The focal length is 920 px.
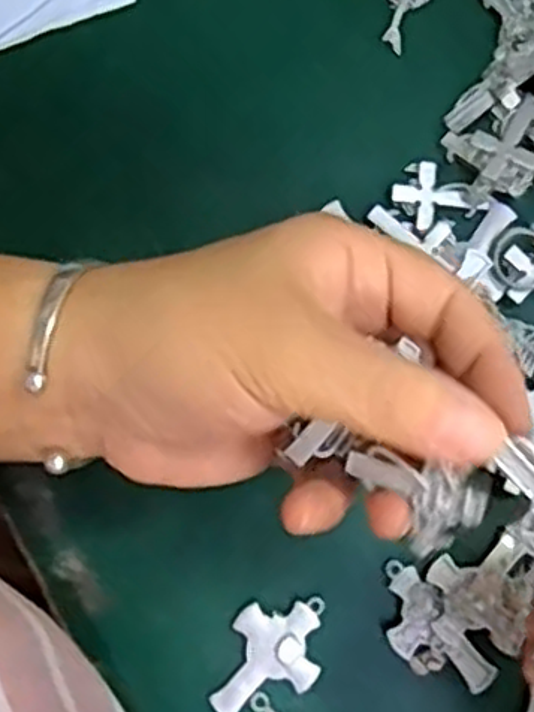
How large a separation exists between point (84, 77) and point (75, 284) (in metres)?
0.124

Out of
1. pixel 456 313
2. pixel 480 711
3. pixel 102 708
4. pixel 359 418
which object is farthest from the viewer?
pixel 480 711

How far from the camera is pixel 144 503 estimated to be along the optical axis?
0.323 metres

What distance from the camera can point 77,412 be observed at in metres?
0.242

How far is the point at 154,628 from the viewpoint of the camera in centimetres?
31.9

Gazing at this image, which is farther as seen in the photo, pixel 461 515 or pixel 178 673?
pixel 178 673

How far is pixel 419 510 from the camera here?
22.7 centimetres

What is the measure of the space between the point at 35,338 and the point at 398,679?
0.554ft

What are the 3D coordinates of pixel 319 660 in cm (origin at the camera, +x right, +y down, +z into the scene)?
(1.8, 9.8, 31.3)

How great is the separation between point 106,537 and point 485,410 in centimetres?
15.7

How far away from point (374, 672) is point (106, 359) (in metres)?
0.152

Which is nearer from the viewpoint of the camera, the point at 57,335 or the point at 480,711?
the point at 57,335

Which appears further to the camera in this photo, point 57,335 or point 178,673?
point 178,673

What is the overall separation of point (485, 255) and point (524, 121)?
4.8 cm

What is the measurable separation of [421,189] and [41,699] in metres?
0.196

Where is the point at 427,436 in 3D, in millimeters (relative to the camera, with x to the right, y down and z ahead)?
(37, 18, 212)

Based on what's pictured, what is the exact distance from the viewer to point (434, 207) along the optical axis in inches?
12.54

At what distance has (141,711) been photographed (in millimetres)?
316

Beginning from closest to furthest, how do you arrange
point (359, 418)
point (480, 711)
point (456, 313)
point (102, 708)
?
point (359, 418) → point (456, 313) → point (102, 708) → point (480, 711)

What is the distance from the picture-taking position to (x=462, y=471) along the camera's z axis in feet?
0.729

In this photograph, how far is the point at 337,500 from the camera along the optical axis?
0.244 metres

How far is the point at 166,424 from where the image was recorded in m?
0.234

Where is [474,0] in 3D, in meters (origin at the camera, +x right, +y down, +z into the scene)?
(0.077, -0.132, 0.325)
